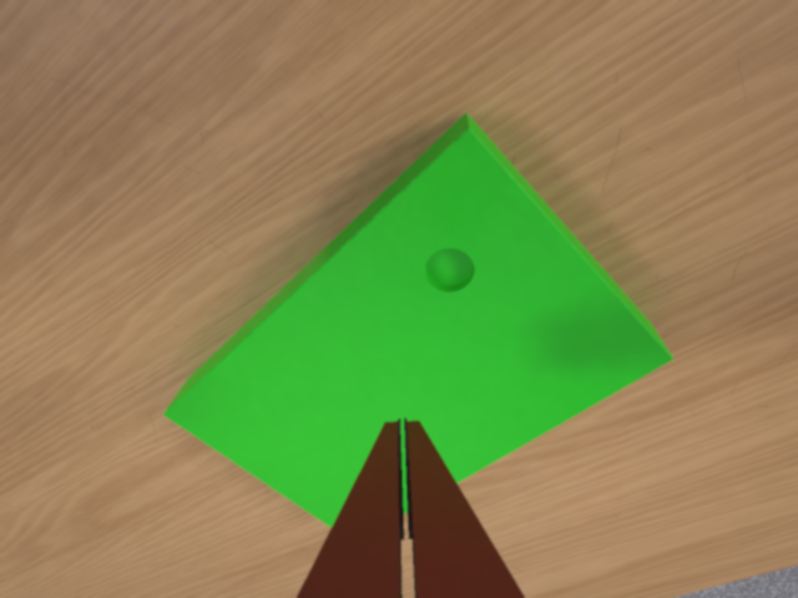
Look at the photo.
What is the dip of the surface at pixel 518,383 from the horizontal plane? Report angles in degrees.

0

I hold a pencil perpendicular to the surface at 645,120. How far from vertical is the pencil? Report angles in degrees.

0

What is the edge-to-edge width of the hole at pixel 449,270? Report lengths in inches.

0.5

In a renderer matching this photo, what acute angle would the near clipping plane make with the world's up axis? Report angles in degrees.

59

